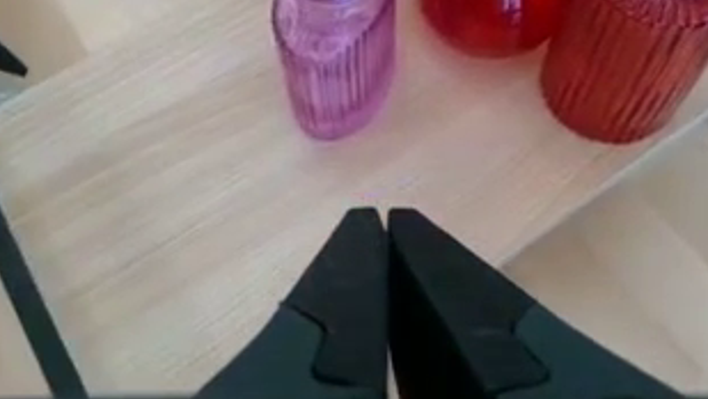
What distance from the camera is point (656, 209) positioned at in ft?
1.541

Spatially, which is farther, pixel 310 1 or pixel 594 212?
pixel 594 212

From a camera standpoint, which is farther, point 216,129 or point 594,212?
point 594,212

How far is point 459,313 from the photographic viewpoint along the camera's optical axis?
0.076 m

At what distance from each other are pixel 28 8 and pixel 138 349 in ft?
1.209

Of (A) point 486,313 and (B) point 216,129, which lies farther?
(B) point 216,129

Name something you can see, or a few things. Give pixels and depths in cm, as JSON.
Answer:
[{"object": "pink vase", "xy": [335, 30], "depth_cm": 27.7}]

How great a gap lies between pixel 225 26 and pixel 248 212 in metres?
0.099

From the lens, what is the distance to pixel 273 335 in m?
0.070

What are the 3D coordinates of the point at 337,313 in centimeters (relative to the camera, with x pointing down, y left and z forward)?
(1.1, 0.2, 7.5)

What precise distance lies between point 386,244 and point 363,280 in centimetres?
1.2

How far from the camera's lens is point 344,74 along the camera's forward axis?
11.60 inches

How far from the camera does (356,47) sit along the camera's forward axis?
0.285m

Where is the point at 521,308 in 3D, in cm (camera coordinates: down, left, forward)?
(1.1, -1.7, 7.8)

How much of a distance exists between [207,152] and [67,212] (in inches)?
2.63

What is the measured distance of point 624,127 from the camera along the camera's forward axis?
0.313m

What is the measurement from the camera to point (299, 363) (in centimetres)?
6.5

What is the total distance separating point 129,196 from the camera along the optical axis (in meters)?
0.325
